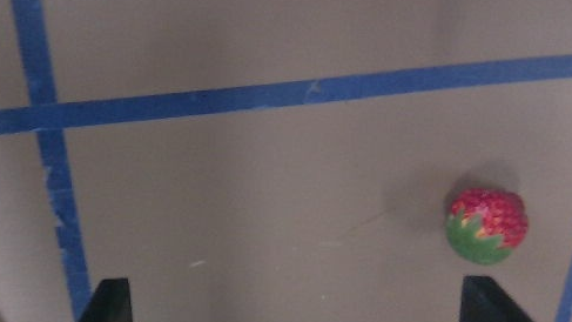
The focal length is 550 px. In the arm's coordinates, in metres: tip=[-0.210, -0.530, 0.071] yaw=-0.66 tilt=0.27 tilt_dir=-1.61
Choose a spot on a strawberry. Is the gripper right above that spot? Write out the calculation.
Strawberry: at (486, 222)
Spot straight below the gripper: (257, 182)
Offset right in the picture ≈ 0.089 m
Offset up in the picture ≈ -0.016 m
Picture right, in the arm's axes = (cos(yaw), sin(yaw)) = (cos(-0.66), sin(-0.66)) = (0.790, -0.613)
Picture up, in the arm's axes = (-sin(yaw), cos(yaw)) = (0.613, 0.790)
Move = offset right × picture right + offset up × picture up = 0.089 × (0.790, -0.613) + (-0.016) × (0.613, 0.790) = (0.061, -0.067) m
Goal = tip + move = (-0.210, -0.530) + (0.061, -0.067) = (-0.149, -0.597) m
Length of the move = √(0.061² + (-0.067)²) = 0.091 m
Lined up (within 0.02 m)? 0.091 ≥ 0.02, so no
